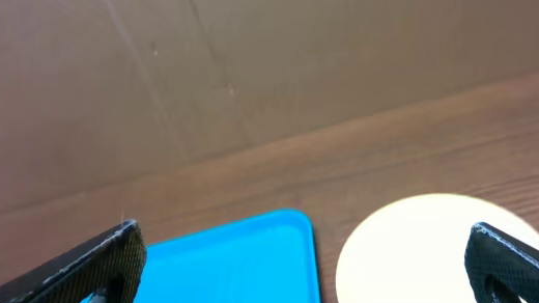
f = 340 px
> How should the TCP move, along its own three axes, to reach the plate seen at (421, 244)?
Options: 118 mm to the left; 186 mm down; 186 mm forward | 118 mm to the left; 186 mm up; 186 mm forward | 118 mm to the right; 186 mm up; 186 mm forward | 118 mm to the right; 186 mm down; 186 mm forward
118 mm to the right; 186 mm down; 186 mm forward
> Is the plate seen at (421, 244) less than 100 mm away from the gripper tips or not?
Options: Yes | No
No
